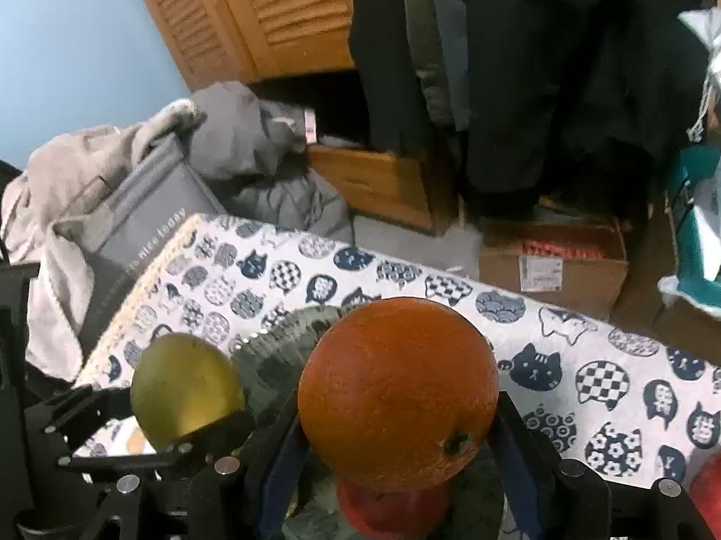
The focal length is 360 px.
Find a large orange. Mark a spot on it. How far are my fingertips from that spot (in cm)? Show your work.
Where the fingertips would meet: at (401, 407), depth ≈ 12.9 cm
Large orange: at (400, 382), depth ≈ 8.4 cm
Forward = object depth - fingertip depth = 8.4 - 12.9 = -4.5 cm
Right of the fingertips ≈ -0.1 cm
Down from the fingertips ≈ -1.9 cm
Total distance = √(forward² + right² + down²) = √((-4.5)² + (-0.1)² + (-1.9)²) = 4.9 cm
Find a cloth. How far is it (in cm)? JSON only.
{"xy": [642, 410], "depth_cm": 19.2}
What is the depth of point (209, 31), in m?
0.559
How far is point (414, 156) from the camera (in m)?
0.649
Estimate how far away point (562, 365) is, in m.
0.238
